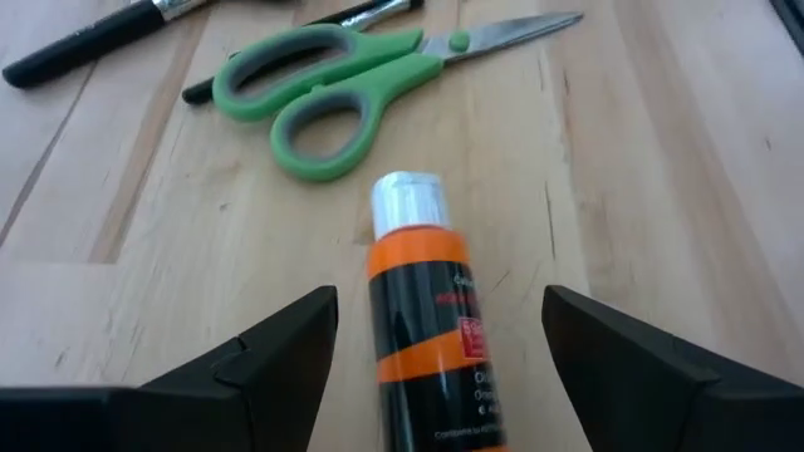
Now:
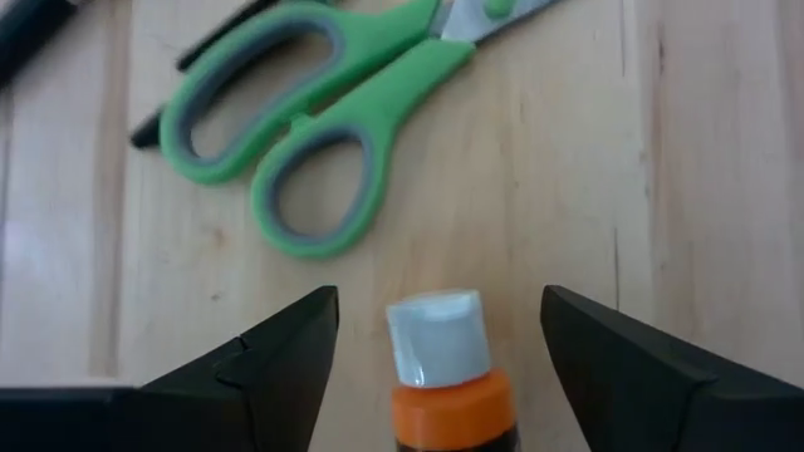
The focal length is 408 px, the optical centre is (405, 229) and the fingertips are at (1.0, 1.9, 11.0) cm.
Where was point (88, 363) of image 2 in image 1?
[91, 248]
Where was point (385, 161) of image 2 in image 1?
[376, 119]
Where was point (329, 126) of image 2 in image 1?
[338, 90]
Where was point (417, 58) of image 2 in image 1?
[405, 61]
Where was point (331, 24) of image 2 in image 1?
[346, 36]
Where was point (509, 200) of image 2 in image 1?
[466, 156]
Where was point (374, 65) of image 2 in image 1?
[375, 62]
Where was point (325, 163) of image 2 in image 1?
[331, 121]
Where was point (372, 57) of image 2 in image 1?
[374, 57]
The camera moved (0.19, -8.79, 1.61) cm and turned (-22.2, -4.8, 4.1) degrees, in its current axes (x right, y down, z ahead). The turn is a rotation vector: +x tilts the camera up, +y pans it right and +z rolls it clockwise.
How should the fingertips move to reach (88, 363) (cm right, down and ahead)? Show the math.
Match in image 1: (91, 248)
Lens distortion: small
Corrected for the turn = (91, 248) rotated by (22.2, 4.8, -4.1) degrees = (126, 110)
Shift in y = 110 - 363 = -253 px
Pixels from centre = 110 - 229 = -119 px
Depth = (focal length × move down - pixels from centre × move ahead) / shift = (408 × (-8.79) - (-119) × 1.61) / (-253) = (-3586.32 - (-191.59)) / (-253) = -3394.73 / (-253) = 13.4 cm
Right of the camera ≈ -10.6 cm
Down from the camera ≈ 4.5 cm
Offset = (right, down, depth) - fingertips = (-10.6, 4.5, 13.4) - (1.0, 1.9, 11.0) = (-11.6, 2.6, 2.4) cm
Is that point where the fingertips would close? no
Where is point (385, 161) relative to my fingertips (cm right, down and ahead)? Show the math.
Match in image 1: (376, 119)
Lens distortion: small
Corrected for the turn = (376, 119) rotated by (22.2, 4.8, -4.1) degrees = (392, -79)
Shift in y = -79 - 161 = -240 px
Pixels from centre = -79 - 229 = -308 px
Depth = (focal length × move down - pixels from centre × move ahead) / shift = (408 × (-8.79) - (-308) × 1.61) / (-240) = (-3586.32 - (-495.88)) / (-240) = -3090.44 / (-240) = 12.9 cm
Right of the camera = (x - centre x) × depth / focal length = (385 - 405) × 12.9 / 408 = -0.6 cm
Down from the camera = (y - centre y) × depth / focal length = (161 - 229) × 12.9 / 408 = -2.1 cm
Offset = (right, down, depth) - fingertips = (-0.6, -2.1, 12.9) - (1.0, 1.9, 11.0) = (-1.6, -4.0, 1.9) cm
Is that point where the fingertips would close? no
